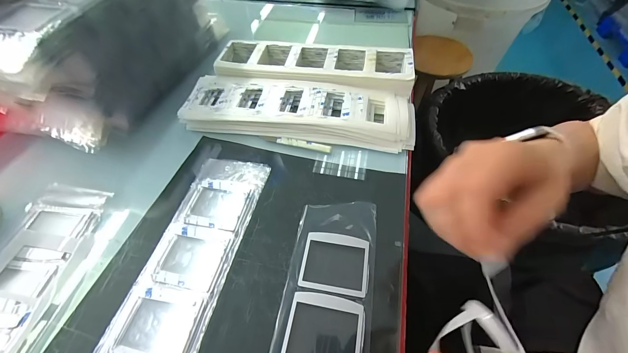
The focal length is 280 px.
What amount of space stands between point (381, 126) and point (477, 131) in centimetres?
64.7

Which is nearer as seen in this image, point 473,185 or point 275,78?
point 473,185

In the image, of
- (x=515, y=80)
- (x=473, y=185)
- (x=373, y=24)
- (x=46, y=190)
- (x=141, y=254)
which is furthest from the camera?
(x=515, y=80)

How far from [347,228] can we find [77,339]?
27.5cm

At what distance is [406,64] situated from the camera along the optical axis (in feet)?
1.44

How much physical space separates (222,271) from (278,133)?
198mm

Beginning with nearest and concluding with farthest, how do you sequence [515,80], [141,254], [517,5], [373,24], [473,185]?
[473,185] < [141,254] < [373,24] < [515,80] < [517,5]

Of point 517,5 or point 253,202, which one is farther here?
point 517,5

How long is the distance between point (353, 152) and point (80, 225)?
0.34m

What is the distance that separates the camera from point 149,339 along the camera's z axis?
0.825ft

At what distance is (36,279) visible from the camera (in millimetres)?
286

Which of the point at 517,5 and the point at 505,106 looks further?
the point at 517,5

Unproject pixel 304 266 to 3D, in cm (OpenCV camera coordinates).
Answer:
(-1.0, 9.2, 28.8)

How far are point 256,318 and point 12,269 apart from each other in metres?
0.27

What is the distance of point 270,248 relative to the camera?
0.30 meters

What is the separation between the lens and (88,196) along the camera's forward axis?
1.137ft

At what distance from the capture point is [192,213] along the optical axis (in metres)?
0.33

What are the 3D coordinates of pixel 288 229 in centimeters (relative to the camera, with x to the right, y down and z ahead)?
(-2.9, 6.0, 31.8)

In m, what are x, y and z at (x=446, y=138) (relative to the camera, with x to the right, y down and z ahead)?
(0.405, -0.115, 0.855)

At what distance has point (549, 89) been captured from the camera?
811 millimetres

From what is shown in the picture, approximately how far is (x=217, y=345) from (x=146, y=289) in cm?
9.2

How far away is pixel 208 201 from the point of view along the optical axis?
336 mm

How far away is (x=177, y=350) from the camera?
0.24 m
